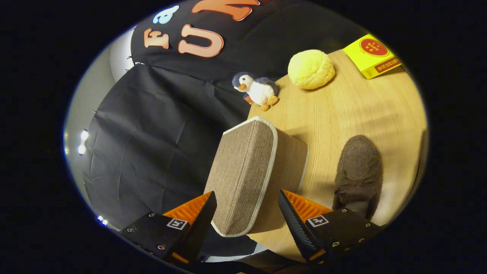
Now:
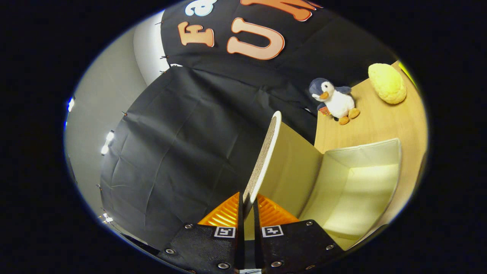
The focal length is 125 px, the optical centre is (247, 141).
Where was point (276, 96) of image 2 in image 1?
[221, 87]
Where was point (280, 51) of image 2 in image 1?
[220, 50]
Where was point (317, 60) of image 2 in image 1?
[252, 54]
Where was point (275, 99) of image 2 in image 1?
[220, 90]
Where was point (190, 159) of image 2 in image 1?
[146, 147]
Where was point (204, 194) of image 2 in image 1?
[160, 177]
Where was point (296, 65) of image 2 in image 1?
[235, 60]
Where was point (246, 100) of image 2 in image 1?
[193, 92]
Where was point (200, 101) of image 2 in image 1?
[155, 95]
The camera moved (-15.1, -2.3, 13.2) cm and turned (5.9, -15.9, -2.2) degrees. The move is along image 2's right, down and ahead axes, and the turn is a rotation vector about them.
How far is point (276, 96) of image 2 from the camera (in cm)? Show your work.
In image 1: (221, 87)
Lens distortion: too large to triangulate
Estimated depth ≈ 85.3 cm
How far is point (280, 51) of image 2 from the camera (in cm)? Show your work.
In image 1: (220, 50)
Lens distortion: too large to triangulate
Estimated depth ≈ 47.7 cm
